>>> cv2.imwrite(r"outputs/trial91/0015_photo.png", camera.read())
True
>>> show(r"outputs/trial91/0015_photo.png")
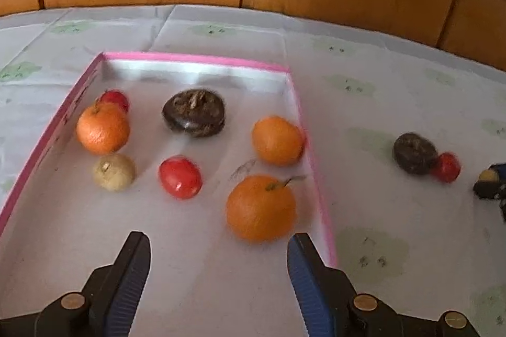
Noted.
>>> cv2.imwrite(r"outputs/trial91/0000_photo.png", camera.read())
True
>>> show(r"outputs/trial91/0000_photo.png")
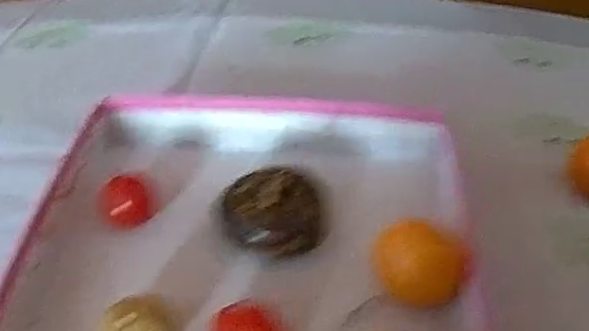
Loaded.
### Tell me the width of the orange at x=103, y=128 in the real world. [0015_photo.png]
1.5 in

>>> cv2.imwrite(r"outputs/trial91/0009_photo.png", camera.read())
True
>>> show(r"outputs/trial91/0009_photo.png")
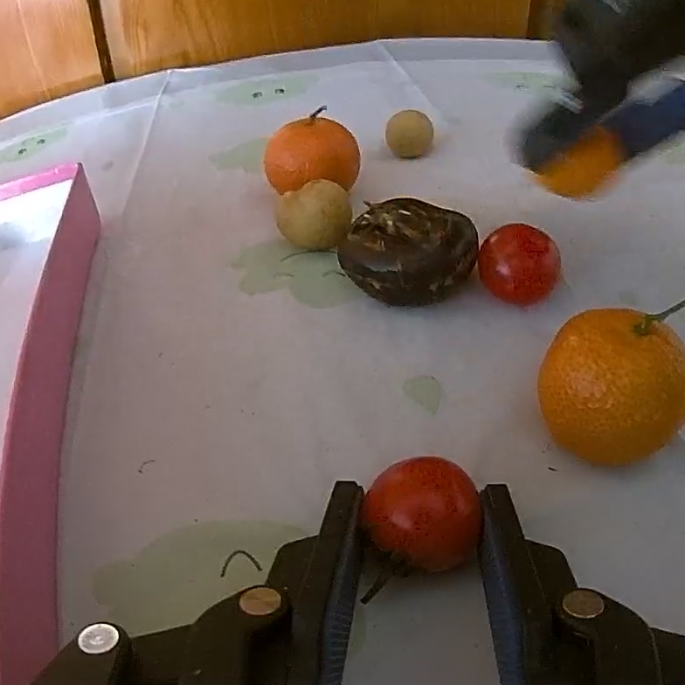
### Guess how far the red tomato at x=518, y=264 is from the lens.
6.6 in

